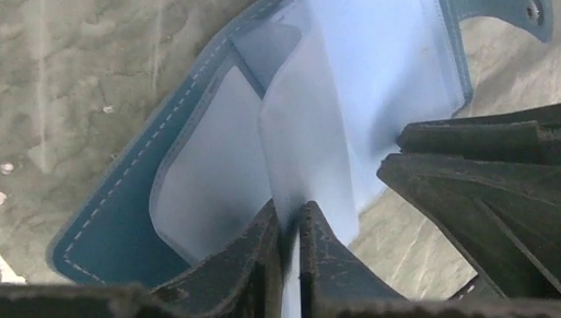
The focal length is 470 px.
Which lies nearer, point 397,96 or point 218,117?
point 218,117

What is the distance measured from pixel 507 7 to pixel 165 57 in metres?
0.12

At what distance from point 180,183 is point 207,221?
0.062ft

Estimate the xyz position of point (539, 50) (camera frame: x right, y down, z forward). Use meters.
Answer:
(0.135, -0.056, 0.235)

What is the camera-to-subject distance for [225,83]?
14.4cm

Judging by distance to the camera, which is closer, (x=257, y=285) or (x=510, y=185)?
(x=257, y=285)

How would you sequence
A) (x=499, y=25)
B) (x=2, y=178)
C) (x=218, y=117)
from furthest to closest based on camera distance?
(x=499, y=25) → (x=218, y=117) → (x=2, y=178)

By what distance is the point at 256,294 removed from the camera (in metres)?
0.08

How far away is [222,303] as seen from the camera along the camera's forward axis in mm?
71

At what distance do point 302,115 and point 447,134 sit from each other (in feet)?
0.20

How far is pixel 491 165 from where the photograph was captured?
0.488 ft

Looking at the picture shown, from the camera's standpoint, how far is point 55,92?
125 millimetres

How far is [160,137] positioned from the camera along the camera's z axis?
0.14m

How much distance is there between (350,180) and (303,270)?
94mm

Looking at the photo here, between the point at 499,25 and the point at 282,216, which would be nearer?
the point at 282,216

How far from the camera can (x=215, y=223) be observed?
16.4 cm

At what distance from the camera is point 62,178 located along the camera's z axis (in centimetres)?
13.5

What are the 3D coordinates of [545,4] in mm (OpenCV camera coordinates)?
(85, -50, 144)

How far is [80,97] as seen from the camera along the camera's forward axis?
12.8cm

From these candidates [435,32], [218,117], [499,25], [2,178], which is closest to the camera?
[2,178]

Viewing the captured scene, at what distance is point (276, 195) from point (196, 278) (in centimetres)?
5.3

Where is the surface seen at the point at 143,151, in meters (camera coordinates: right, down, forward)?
(-0.039, -0.002, 0.140)
